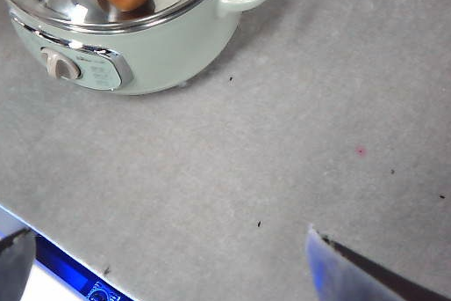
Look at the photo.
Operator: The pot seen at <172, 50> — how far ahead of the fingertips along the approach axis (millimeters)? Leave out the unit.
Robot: 258
